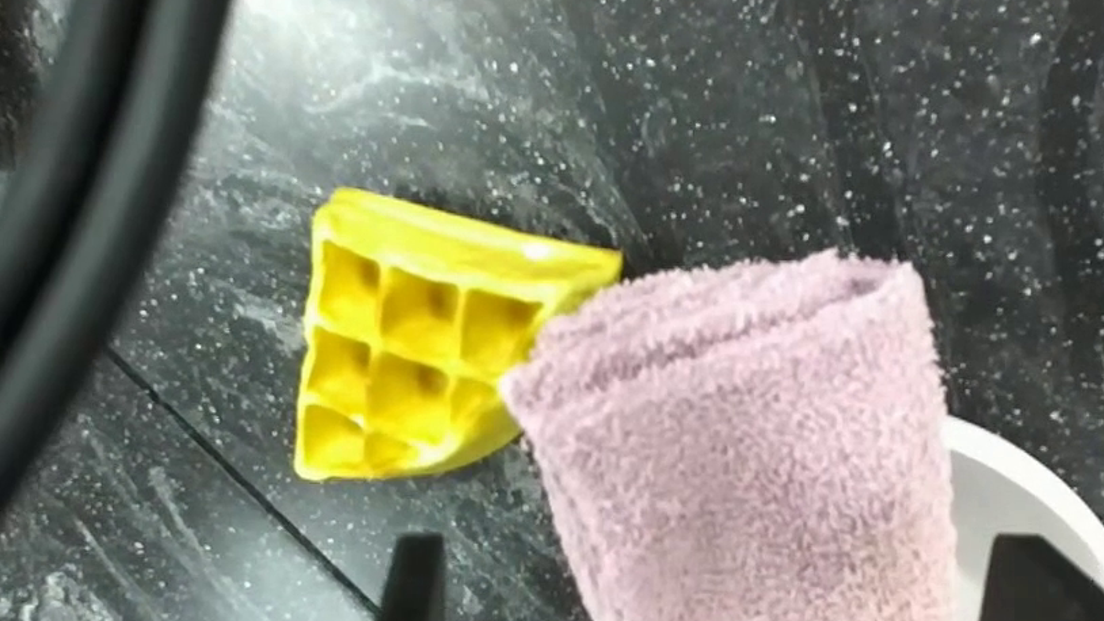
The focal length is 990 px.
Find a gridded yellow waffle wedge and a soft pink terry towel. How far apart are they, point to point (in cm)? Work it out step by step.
Gridded yellow waffle wedge: pixel (407, 347), depth ≈ 25.4 cm
Soft pink terry towel: pixel (760, 510), depth ≈ 15.7 cm
Difference in the image plane ≈ 7.7 cm
Depth difference = 25.4 − 15.7 = 9.7 cm
Straight-line distance = √(difference in the image plane² + depth difference²) = √(7.7² + 9.7²) = 12.4 cm
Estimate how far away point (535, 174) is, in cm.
25.9
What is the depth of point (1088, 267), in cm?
21.2
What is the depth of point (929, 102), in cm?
21.4
